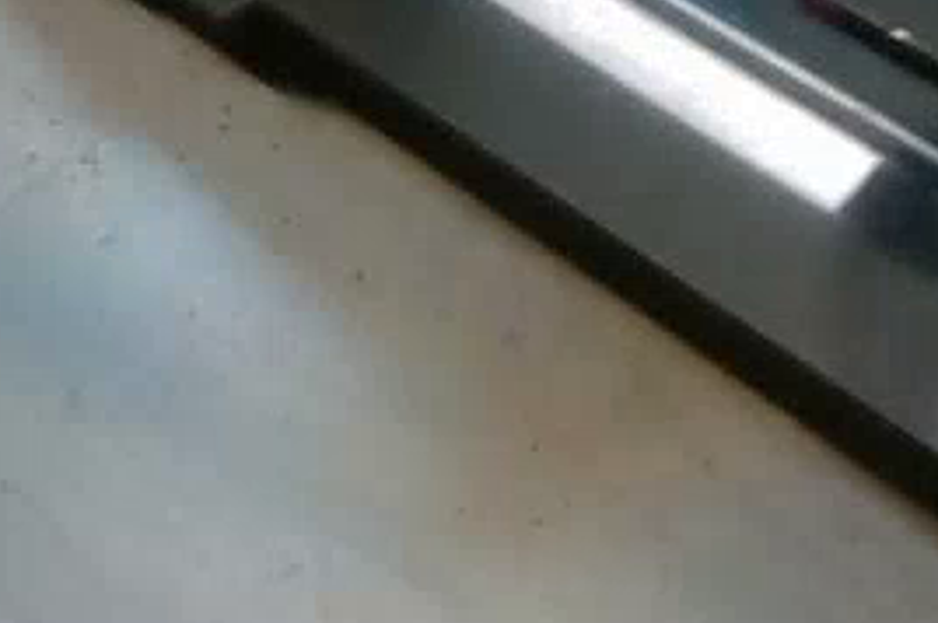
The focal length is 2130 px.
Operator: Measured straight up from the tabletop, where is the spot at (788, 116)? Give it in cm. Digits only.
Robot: 5.2
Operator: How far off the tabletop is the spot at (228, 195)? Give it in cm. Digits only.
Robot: 0.0
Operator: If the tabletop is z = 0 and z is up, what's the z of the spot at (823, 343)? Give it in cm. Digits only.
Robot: 2.6
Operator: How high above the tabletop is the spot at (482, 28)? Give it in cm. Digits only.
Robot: 4.2
